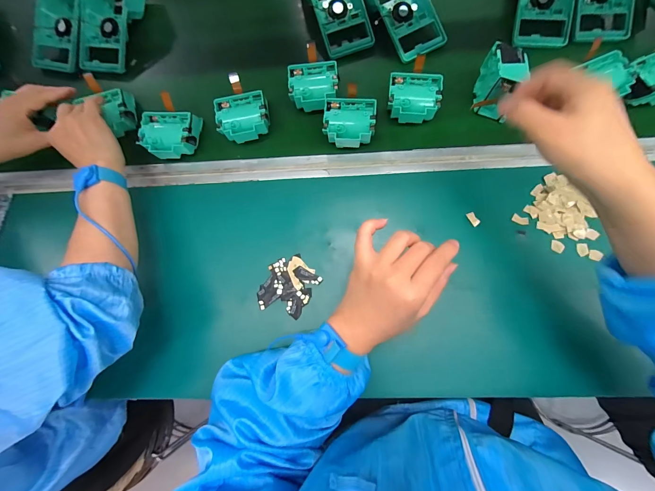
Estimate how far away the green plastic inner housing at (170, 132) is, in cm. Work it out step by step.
Opposite edges: (137, 132), (201, 132)
Physical size ≈ 9.7 cm
Apparent size = 201 − 137 = 64 px
Focal length ≈ 280 px
Depth = focal length × physical size / apparent size = 280 × 9.7 / 64 = 42.4 cm
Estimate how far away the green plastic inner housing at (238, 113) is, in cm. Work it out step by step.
Opposite edges: (215, 123), (268, 112)
Physical size ≈ 8.3 cm
Apparent size = √((268 − 215)² + (123 − 112)²) = 54 px
Depth = focal length × physical size / apparent size = 280 × 8.3 / 54 = 43.0 cm
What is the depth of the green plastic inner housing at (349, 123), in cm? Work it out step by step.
Opposite edges: (322, 122), (375, 122)
Physical size ≈ 7.8 cm
Apparent size = 375 − 322 = 53 px
Depth = focal length × physical size / apparent size = 280 × 7.8 / 53 = 41.2 cm
